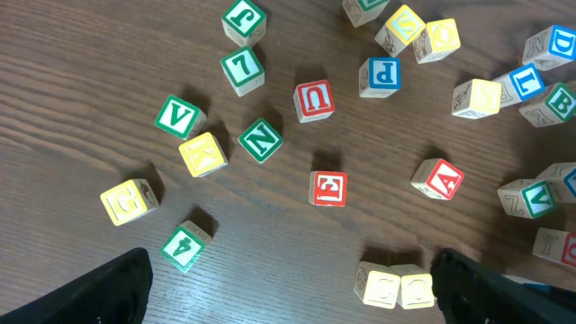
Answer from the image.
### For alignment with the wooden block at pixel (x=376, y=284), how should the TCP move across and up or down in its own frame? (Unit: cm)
7.7 cm to the right / 13.9 cm down

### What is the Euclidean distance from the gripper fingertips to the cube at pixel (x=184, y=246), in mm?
179 mm

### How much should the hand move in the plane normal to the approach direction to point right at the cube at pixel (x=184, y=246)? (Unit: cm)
8.8 cm to the left / 10.0 cm down

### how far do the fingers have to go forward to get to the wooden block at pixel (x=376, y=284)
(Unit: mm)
114 mm

